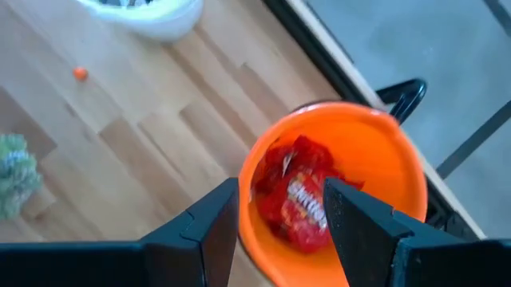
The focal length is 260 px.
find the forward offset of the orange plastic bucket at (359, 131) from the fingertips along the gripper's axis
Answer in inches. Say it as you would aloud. Six inches.
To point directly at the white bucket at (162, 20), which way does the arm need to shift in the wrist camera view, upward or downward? Up.
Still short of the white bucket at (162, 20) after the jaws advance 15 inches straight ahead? No.
